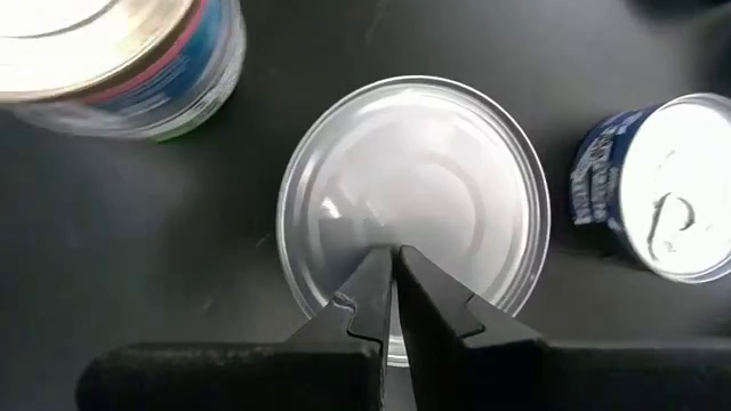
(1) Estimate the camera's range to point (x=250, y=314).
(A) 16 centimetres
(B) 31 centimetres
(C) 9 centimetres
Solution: (A) 16 centimetres
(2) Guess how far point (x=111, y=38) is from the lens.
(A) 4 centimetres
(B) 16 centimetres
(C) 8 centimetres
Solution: (C) 8 centimetres
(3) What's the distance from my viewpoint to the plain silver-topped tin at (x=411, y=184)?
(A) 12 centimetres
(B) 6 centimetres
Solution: (A) 12 centimetres
